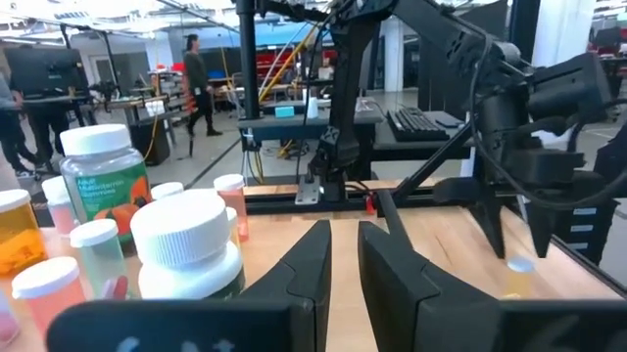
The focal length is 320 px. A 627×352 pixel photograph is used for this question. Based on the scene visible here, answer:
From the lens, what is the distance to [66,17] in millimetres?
4183

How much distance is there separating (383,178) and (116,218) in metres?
0.83

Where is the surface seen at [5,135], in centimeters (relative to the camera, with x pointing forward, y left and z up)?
(318.0, 314.4, 44.3)

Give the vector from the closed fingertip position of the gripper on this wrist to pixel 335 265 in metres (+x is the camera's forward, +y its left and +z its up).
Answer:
(0.149, -0.006, -0.051)

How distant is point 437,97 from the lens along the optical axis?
3.71 m

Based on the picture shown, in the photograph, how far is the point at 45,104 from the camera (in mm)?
3274

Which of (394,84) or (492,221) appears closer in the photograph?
(492,221)

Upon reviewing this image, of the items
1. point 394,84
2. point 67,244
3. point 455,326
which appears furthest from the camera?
point 394,84

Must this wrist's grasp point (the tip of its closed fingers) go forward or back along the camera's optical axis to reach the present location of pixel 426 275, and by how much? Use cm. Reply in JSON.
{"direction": "back", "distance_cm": 4.2}

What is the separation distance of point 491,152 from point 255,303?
42.5 cm

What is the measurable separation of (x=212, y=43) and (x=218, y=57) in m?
0.22

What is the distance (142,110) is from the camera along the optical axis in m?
4.26

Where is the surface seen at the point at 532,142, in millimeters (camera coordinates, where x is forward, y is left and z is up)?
(373, -256, 44)

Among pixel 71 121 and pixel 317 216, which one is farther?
pixel 71 121

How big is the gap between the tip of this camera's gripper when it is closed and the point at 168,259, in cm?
8.2

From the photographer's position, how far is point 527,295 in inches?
16.23

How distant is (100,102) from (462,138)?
427.5 cm

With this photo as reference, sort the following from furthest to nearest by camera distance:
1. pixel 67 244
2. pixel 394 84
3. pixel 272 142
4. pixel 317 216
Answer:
pixel 394 84
pixel 272 142
pixel 317 216
pixel 67 244

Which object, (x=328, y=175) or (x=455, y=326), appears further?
(x=328, y=175)

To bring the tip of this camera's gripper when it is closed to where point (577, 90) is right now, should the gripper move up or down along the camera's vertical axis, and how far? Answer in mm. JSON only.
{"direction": "up", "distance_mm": 114}

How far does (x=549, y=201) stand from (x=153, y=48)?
17.987ft

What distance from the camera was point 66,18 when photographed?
13.735 feet

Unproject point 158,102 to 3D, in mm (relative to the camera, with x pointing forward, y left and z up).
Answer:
(4376, 2193, 1070)

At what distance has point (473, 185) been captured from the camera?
0.38 meters

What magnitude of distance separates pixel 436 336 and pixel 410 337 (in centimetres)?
1.2

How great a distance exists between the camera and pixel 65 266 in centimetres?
17.0

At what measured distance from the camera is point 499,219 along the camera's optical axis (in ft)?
1.28
